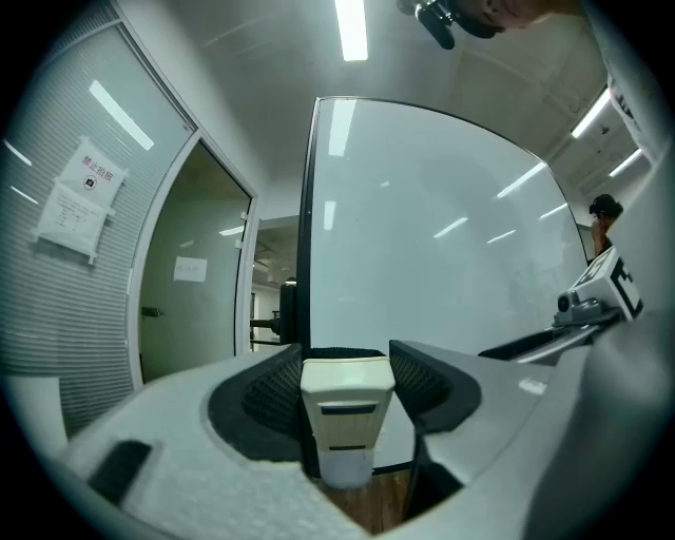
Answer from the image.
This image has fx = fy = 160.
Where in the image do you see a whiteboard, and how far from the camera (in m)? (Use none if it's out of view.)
(443,243), 0.236 meters
